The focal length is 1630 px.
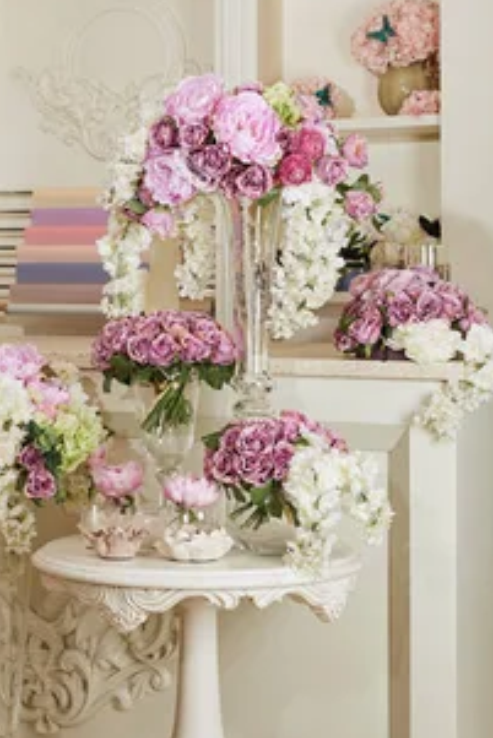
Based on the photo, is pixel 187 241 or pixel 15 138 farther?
pixel 15 138

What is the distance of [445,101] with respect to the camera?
4655 millimetres

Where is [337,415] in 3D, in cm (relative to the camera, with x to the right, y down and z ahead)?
(17, 9, 309)

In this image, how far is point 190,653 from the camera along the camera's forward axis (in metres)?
2.80

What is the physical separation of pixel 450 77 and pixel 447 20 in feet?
0.53

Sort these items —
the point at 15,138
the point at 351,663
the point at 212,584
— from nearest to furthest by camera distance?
the point at 212,584 → the point at 351,663 → the point at 15,138

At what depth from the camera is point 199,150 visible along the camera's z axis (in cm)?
273

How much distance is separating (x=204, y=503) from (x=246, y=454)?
111 mm

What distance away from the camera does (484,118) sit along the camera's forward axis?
460 centimetres

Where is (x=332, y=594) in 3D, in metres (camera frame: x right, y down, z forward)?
(0.14, 0.36, 2.65)

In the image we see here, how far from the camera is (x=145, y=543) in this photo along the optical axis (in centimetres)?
280

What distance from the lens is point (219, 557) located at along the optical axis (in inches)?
105

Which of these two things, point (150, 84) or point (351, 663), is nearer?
point (351, 663)

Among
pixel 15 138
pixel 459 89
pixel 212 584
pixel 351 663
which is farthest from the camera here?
pixel 15 138

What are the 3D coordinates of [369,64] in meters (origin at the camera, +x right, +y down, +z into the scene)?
(0.37, -0.92, 4.92)

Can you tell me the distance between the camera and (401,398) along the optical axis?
3.03m

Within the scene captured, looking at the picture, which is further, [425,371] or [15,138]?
[15,138]

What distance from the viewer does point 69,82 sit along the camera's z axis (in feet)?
18.0

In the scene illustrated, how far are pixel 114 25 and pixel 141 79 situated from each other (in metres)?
0.22

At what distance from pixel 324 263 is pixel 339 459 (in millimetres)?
421

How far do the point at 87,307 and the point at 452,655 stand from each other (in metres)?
1.62

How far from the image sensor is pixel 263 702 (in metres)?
3.18

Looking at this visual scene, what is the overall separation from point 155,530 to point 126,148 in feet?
2.17
